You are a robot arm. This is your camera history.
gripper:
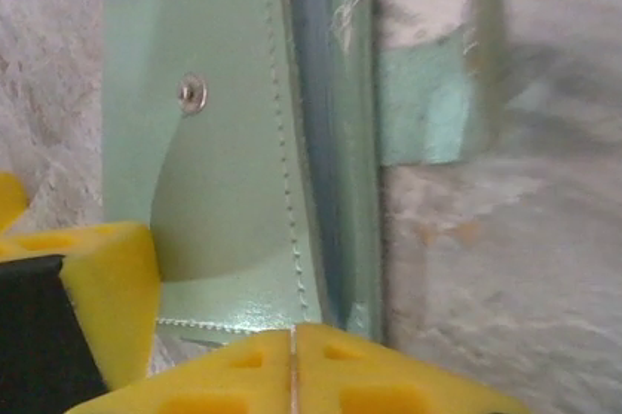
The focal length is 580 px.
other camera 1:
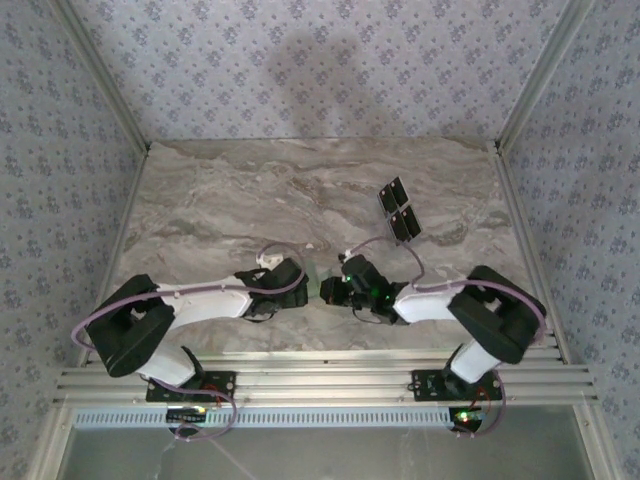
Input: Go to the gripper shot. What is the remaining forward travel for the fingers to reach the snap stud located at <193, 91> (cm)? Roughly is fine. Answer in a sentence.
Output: Looking down the gripper's axis, the fingertips are behind the snap stud located at <193, 91> by 4 cm.
